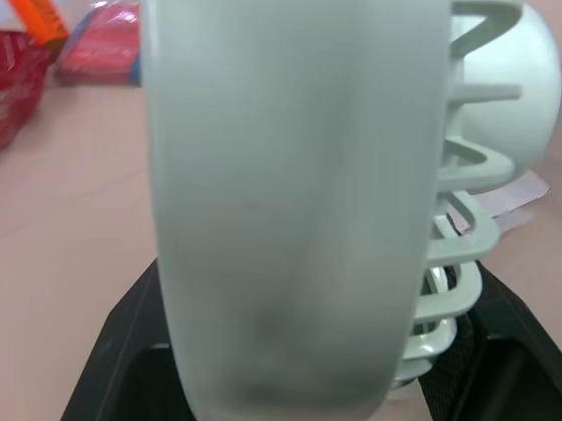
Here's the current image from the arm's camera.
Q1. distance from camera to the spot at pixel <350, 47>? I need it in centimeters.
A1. 5.2 centimeters

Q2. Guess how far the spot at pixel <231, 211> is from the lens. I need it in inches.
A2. 2.2 inches

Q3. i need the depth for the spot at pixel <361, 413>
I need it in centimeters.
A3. 6.6 centimeters

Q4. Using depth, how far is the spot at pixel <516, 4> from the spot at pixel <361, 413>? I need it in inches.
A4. 2.9 inches

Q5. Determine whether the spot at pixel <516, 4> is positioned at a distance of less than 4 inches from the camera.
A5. yes

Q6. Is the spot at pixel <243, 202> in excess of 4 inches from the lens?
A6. no

